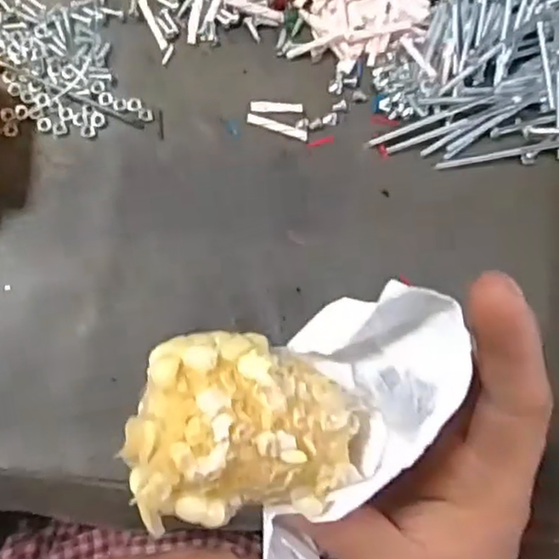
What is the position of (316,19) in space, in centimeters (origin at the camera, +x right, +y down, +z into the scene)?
(1.7, -13.4, 35.6)

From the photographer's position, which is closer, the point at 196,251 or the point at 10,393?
the point at 10,393

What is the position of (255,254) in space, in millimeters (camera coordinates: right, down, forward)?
(-13, -12, 334)

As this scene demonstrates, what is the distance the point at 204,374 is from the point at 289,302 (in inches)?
6.71

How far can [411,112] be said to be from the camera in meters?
0.360

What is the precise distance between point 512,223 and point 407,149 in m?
0.068

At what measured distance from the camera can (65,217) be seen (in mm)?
316

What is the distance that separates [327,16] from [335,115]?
0.171ft

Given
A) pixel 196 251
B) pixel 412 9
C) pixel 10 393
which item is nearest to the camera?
pixel 10 393

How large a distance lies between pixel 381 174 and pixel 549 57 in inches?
4.14

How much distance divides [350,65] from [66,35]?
147 mm

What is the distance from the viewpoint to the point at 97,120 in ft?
1.069

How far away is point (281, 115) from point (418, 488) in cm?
20.6

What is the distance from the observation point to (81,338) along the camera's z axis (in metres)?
0.306

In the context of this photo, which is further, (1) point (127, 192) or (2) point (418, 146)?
(2) point (418, 146)

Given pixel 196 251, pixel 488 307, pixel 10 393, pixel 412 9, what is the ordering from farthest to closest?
1. pixel 412 9
2. pixel 196 251
3. pixel 10 393
4. pixel 488 307

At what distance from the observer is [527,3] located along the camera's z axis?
36.7 cm

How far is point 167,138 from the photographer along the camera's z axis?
33.2 cm

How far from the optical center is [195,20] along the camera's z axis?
1.128 feet

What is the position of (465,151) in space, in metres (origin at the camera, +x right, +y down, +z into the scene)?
(0.095, -0.066, 0.364)

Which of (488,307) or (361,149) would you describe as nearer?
(488,307)

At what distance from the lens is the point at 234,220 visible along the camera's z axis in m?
0.334

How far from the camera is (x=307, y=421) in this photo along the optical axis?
0.170 meters
